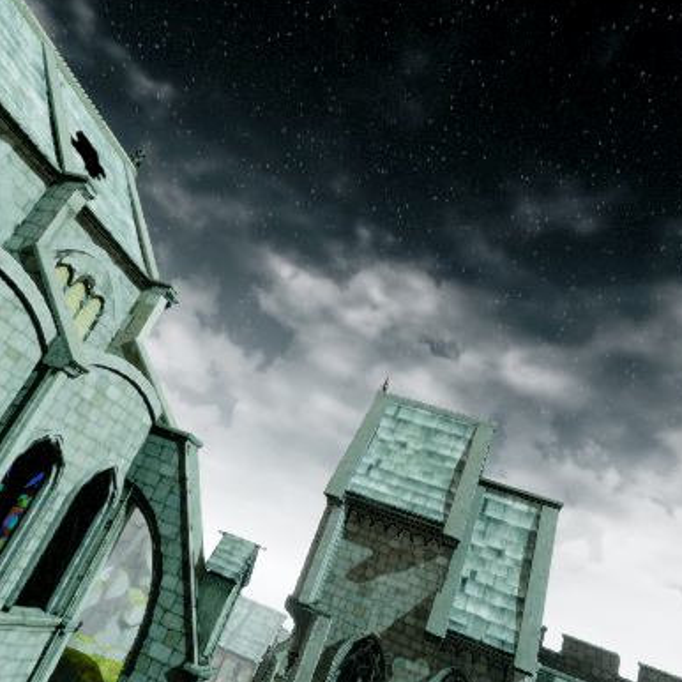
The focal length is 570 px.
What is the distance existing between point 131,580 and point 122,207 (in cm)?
7184

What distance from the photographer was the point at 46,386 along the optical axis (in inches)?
558

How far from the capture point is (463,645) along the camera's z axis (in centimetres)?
1944

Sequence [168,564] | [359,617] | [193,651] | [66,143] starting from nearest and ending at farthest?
[193,651] → [168,564] → [66,143] → [359,617]

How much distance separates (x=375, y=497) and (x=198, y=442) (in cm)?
718

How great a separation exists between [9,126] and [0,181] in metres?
1.49

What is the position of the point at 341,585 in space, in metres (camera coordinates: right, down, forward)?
(0.09, 9.20, 21.22)

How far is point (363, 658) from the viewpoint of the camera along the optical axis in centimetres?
2915

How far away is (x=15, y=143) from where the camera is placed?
16.2 m

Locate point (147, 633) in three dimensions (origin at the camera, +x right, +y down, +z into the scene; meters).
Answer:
(-5.49, 8.39, 16.45)

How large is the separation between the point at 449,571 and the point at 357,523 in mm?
3891

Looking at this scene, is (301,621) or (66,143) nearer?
(66,143)

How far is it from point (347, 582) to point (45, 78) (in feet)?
68.7

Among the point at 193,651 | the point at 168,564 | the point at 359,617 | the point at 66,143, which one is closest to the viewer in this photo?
the point at 193,651

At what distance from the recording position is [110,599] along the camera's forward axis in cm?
7866

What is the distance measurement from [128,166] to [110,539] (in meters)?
16.6

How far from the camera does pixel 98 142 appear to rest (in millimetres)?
23431

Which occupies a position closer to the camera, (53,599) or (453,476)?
(53,599)

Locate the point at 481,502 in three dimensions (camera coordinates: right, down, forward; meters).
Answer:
(5.93, 6.77, 23.37)

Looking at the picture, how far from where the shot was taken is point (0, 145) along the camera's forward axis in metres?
15.8

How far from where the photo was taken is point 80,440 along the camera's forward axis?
16540 millimetres

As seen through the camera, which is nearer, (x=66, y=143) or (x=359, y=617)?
(x=66, y=143)

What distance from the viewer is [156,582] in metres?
17.1
